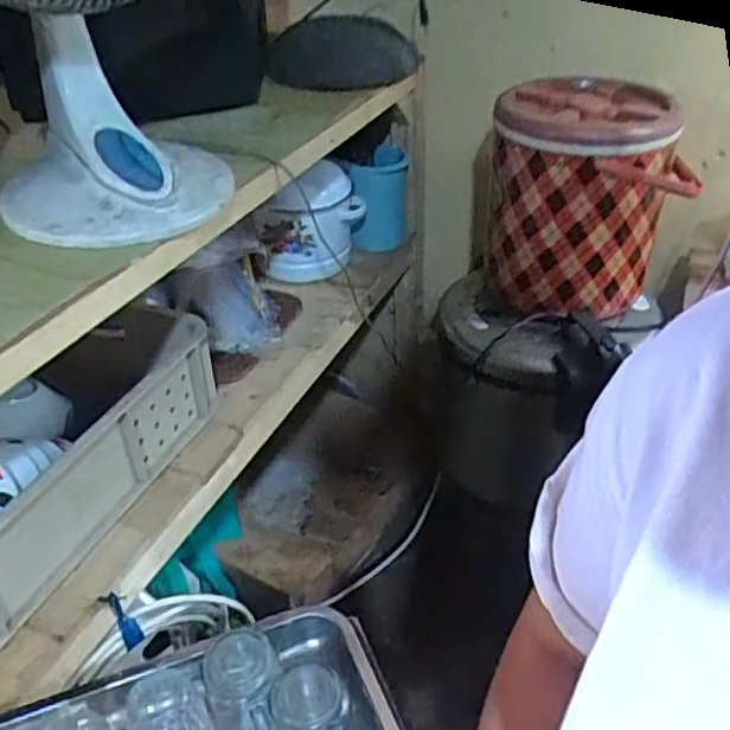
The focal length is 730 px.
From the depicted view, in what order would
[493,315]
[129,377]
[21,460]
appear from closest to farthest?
[21,460] < [129,377] < [493,315]

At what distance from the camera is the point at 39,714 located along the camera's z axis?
62.1 cm

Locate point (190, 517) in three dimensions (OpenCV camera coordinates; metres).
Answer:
(-0.220, 0.191, 0.923)

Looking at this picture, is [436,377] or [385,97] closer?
[385,97]

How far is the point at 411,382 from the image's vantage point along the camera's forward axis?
1.77 m

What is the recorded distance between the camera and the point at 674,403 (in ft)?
0.86

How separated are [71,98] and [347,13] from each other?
0.70m

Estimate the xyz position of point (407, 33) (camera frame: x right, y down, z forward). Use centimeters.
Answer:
(8.5, -67.3, 149.2)

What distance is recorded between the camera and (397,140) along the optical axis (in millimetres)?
1396

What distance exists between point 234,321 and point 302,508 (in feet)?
1.71

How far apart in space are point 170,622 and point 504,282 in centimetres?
72.3

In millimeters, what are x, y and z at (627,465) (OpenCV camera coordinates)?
(103, 39, 289)

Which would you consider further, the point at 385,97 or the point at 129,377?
the point at 385,97

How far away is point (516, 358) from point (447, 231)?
584 mm

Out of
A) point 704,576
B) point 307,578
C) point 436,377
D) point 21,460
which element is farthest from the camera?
point 436,377

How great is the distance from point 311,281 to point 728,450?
1.11 m

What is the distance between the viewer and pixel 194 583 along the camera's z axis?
1.36 metres

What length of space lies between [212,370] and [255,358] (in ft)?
0.27

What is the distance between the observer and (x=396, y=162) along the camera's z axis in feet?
4.64

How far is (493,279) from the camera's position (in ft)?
4.03

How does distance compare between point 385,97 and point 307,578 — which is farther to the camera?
point 307,578

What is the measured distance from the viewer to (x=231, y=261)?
1.19 m

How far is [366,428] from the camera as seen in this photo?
178.0 cm
